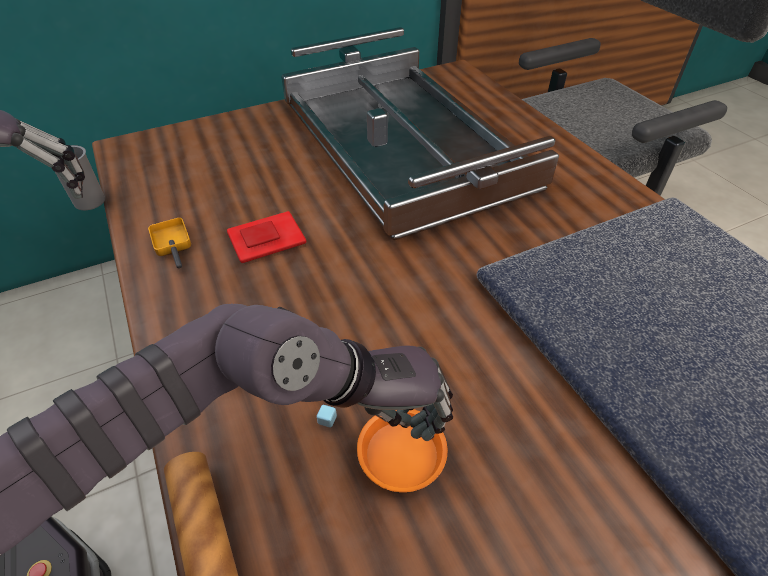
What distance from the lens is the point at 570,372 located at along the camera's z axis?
0.82m

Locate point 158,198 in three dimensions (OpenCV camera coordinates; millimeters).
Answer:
(-513, -204, 1180)

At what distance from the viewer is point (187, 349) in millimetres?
444

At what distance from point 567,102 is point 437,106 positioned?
2.176 ft

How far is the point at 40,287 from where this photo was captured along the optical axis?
201.3 centimetres

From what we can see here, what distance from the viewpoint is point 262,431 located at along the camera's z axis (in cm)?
77.9

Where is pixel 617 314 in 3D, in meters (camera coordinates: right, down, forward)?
(0.403, 0.046, 0.895)

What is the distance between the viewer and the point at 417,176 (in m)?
0.97

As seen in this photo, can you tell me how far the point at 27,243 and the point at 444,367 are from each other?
1.79 m

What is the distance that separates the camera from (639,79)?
2723 millimetres

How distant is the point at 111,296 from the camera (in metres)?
1.98

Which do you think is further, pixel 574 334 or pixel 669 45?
pixel 669 45

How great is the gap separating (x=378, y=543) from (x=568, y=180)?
91.9cm

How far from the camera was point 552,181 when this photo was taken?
1222mm

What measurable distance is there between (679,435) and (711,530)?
0.421ft

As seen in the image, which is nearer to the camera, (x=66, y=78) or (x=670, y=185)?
(x=66, y=78)

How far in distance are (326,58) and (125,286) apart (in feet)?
4.38

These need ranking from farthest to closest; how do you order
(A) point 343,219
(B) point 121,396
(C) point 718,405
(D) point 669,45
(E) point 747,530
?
1. (D) point 669,45
2. (A) point 343,219
3. (C) point 718,405
4. (E) point 747,530
5. (B) point 121,396

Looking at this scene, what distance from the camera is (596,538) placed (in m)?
0.67

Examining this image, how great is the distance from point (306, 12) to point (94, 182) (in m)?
1.07

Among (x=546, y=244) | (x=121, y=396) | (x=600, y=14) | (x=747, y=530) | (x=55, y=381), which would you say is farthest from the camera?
(x=600, y=14)

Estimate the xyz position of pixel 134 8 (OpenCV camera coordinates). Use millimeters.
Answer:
(-764, -856, 1588)

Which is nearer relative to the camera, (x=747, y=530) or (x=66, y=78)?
(x=747, y=530)
